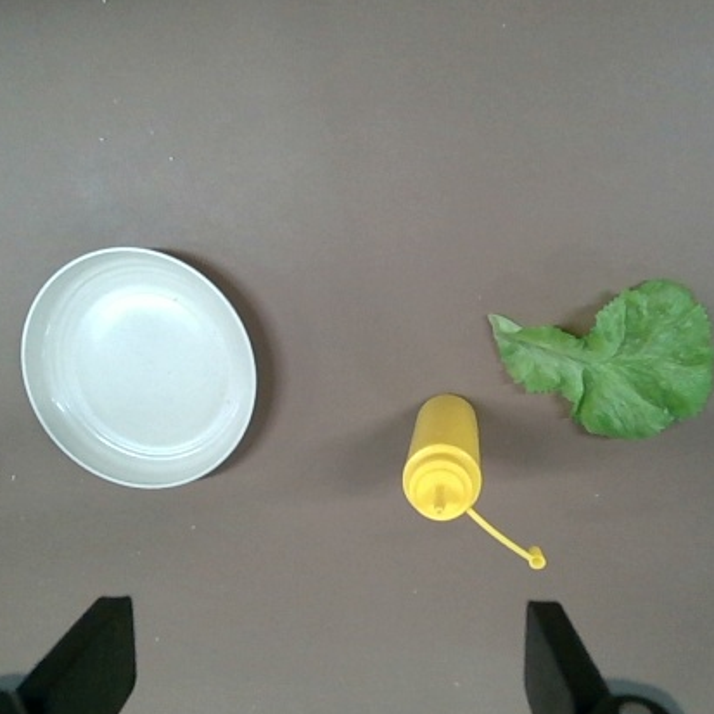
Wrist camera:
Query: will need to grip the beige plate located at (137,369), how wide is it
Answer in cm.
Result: 19.6
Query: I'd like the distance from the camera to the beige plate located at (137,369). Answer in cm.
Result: 55.2
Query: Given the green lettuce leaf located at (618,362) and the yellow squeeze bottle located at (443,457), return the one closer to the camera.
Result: yellow squeeze bottle
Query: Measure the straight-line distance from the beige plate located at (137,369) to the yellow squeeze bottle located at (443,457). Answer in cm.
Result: 28.9
